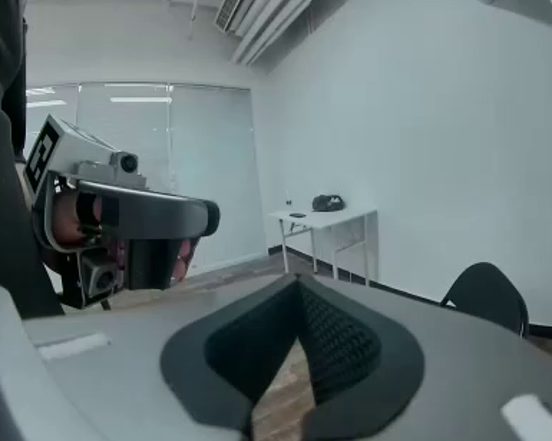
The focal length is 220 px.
Query: Can you tell if pixel (x=387, y=68) is more than 2.4 m away from the camera? Return a boolean.
Result: false
Query: Can you tell if pixel (x=198, y=186) is more than 2 m away from the camera? Return a boolean.
Result: true
Query: Can you tell if pixel (x=185, y=110) is more than 4 m away from the camera? Return a boolean.
Result: false
Query: Can you tell if pixel (x=390, y=76) is more than 2.9 m away from the camera? Return a boolean.
Result: false
Query: Can you tell if pixel (x=346, y=261) is more than 3.6 m away from the camera? Return a boolean.
Result: false
